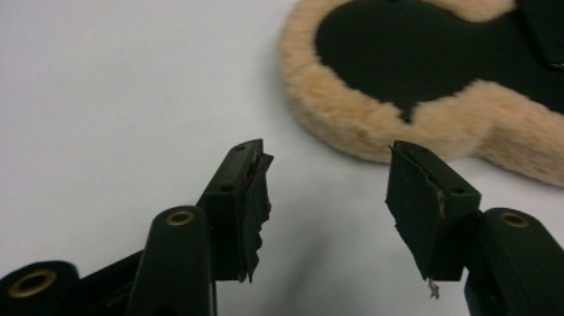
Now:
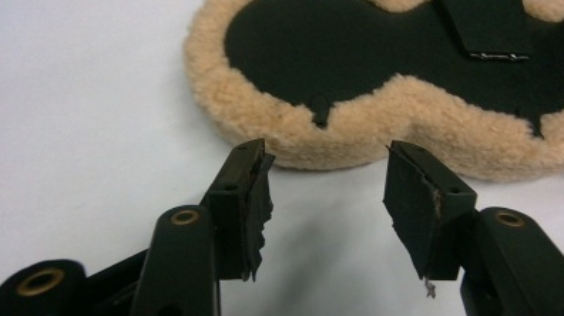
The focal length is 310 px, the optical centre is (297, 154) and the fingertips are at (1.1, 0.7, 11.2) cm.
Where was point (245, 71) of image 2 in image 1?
[337, 69]
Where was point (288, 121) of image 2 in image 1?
[377, 116]
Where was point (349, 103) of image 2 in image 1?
[433, 103]
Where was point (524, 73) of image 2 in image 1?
out of view
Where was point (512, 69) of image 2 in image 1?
out of view
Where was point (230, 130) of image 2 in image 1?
[320, 121]
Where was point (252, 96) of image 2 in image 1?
[344, 91]
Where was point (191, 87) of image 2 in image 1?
[285, 81]
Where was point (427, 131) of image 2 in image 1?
[508, 135]
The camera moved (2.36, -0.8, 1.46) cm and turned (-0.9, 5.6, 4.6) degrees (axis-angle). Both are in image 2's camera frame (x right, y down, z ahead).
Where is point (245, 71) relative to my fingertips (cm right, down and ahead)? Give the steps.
Same point in image 1: (337, 69)
Lens distortion: small
Without the rotation = (337, 69) rotated by (0.9, -5.6, -4.6) degrees = (300, 63)
Disparity in x = 300 - 245 = 55 px
Pixels from centre = 300 - 297 = 3 px
Depth = (focal length * move right - pixels from centre * move ahead) / disparity = (310 * 2.36 - 3 * 1.46) / 55 = (731.6 - 4.38) / 55 = 727.22 / 55 = 13.2 cm
Right of the camera = (x - centre x) * depth / focal length = (245 - 297) * 13.2 / 310 = -2.2 cm
Down from the camera = (y - centre y) * depth / focal length = (71 - 154) * 13.2 / 310 = -3.5 cm
From the fingertips = (right, down, depth) - fingertips = (-2.2, -3.5, 13.2) - (1.1, 0.7, 11.2) = (-3.3, -4.2, 2.0) cm
Between the fingers? no
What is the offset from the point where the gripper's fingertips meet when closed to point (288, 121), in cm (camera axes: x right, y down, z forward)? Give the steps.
Same point in image 1: (377, 116)
Lens distortion: small
Without the rotation = (377, 116) rotated by (0.9, -5.6, -4.6) degrees = (342, 107)
Disparity in x = 342 - 288 = 54 px
Pixels from centre = 342 - 297 = 45 px
Depth = (focal length * move right - pixels from centre * move ahead) / disparity = (310 * 2.36 - 45 * 1.46) / 54 = (731.6 - 65.7) / 54 = 665.9 / 54 = 12.3 cm
Right of the camera = (x - centre x) * depth / focal length = (288 - 297) * 12.3 / 310 = -0.4 cm
Down from the camera = (y - centre y) * depth / focal length = (121 - 154) * 12.3 / 310 = -1.3 cm
From the fingertips = (right, down, depth) - fingertips = (-0.4, -1.3, 12.3) - (1.1, 0.7, 11.2) = (-1.5, -2.0, 1.1) cm
Between the fingers? no
